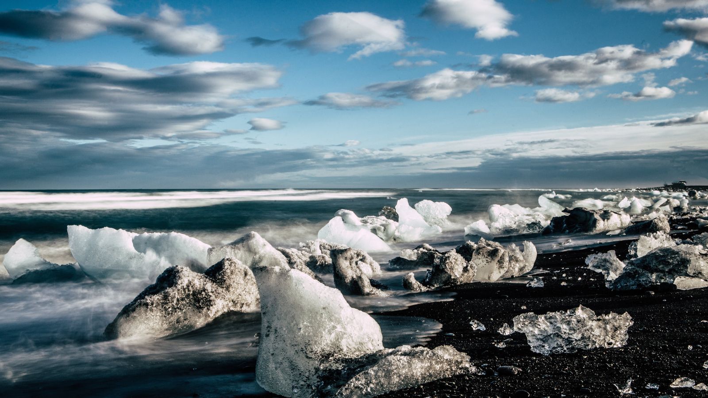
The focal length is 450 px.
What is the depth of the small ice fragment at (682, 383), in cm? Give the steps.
Opposite edges: (670, 384), (695, 383)
Physical size ≈ 14.1 cm
Apparent size = sqrt((695 - 670)^2 + (384 - 383)^2) = 25 px
Depth = focal length * physical size / apparent size = 450 * 14.1 / 25 = 253.8 cm
